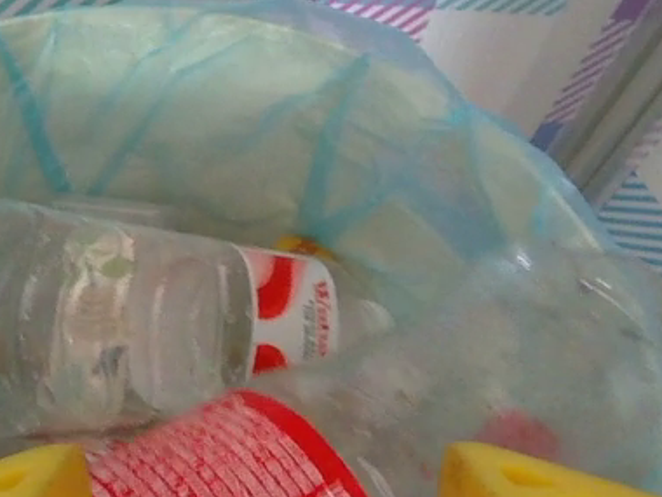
Q1. how far till the fingertips are even with the light blue bag located at (225, 117)
Roughly is fine. Tell me briefly.
A1. Roughly 22 cm ahead of the tips.

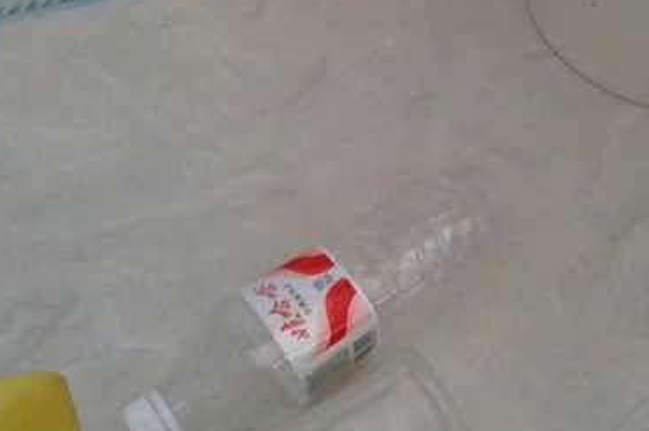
Q2. how far till the fingertips are even with the white-capped bottle located at (314, 314)
Roughly is fine. Tell me briefly.
A2. Roughly 20 cm ahead of the tips.

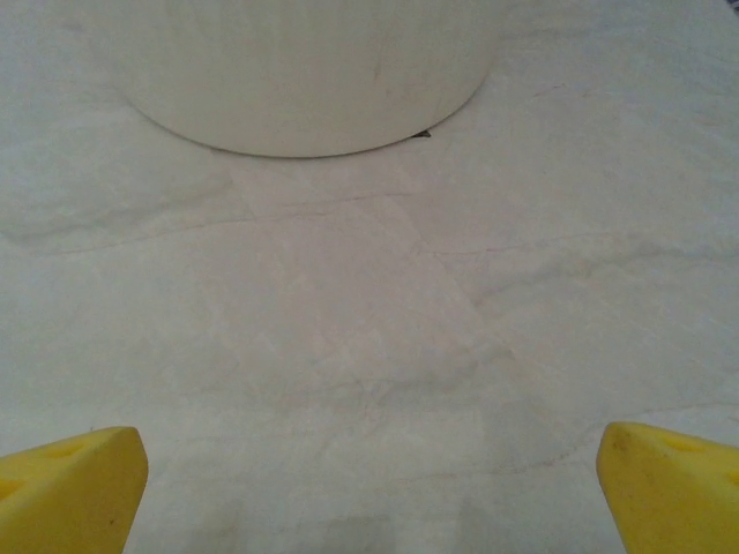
Q3. how far till the fingertips are even with the bin located at (312, 69)
Roughly is fine. Tell me briefly.
A3. Roughly 12 cm ahead of the tips.

